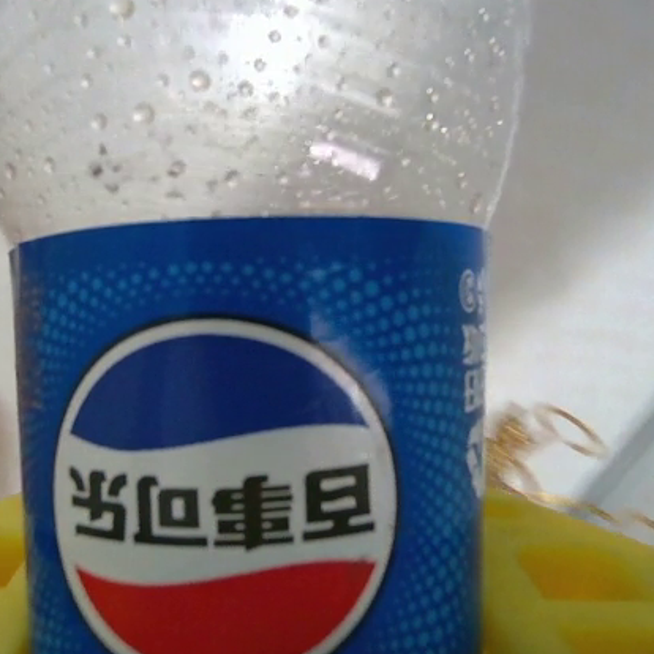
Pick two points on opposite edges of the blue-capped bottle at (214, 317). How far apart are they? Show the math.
Actual size: about 4.6 cm
Edge pixels: (16, 317), (484, 317)
Size in pixels = 484 - 16 = 468 px
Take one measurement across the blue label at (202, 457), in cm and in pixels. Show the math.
Actual size: about 4.4 cm
Edge pixels: (22, 457), (481, 457)
Size in pixels = 481 - 22 = 459 px
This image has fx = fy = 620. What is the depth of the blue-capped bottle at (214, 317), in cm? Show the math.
Distance = focal length * actual size / size in pixels = 620 * 4.6 / 468 = 6.1 cm
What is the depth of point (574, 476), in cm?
82.1
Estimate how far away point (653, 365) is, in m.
0.73
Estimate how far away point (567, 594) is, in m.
0.07
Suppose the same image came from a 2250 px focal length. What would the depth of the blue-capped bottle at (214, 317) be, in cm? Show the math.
Distance = focal length * actual size / size in pixels = 2250 * 4.6 / 468 = 22.1 cm
